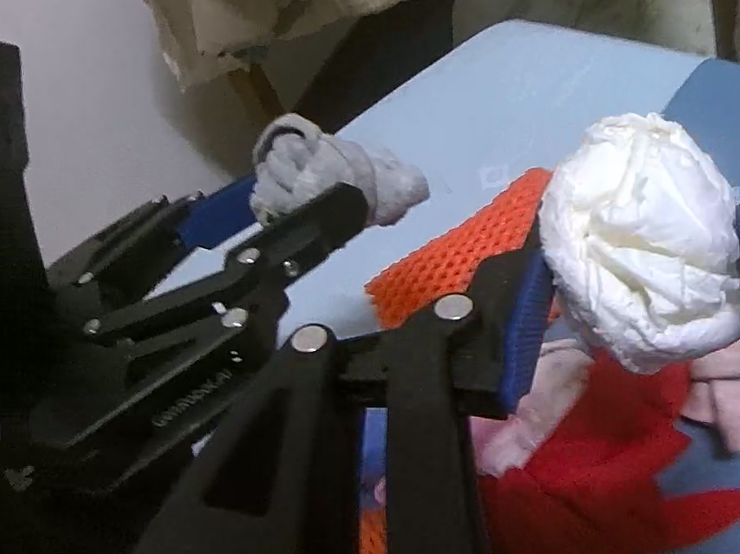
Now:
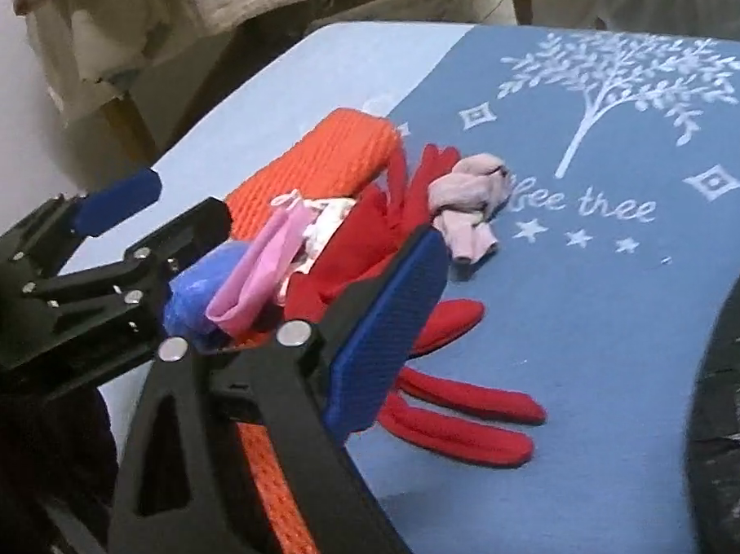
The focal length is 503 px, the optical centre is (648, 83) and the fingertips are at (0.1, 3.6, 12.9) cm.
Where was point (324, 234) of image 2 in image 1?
[551, 408]
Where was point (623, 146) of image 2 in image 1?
out of view
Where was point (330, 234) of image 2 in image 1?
[560, 410]
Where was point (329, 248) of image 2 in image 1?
[559, 428]
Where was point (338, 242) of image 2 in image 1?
[571, 420]
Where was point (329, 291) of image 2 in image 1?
[558, 483]
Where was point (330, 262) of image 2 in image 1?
[560, 445]
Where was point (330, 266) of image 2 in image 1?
[561, 449]
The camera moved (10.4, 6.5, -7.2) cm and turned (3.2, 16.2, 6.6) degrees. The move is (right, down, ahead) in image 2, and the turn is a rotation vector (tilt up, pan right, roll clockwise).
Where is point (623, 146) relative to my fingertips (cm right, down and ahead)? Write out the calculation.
In image 1: out of view, so can't triangulate
Estimated depth ~ 32.8 cm
Right of the camera = (x - centre x) * depth / focal length = (623 - 648) * 32.8 / 503 = -1.6 cm
Down from the camera = (y - centre y) * depth / focal length = (146 - 83) * 32.8 / 503 = 4.1 cm
Offset = (right, down, depth) - fingertips = (-1.6, 4.1, 32.8) - (0.1, 3.6, 12.9) = (-1.7, 0.5, 19.9) cm
Would closing now pinch that exact spot? no
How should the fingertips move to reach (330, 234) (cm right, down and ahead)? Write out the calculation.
In image 1: (560, 410)
Lens distortion: too large to triangulate
Estimated depth ~ 21.9 cm
Right of the camera ~ -16.9 cm
Down from the camera ~ 8.0 cm
Offset = (right, down, depth) - fingertips = (-16.9, 8.0, 21.9) - (0.1, 3.6, 12.9) = (-17.0, 4.4, 9.0) cm
Would closing now pinch that exact spot? no
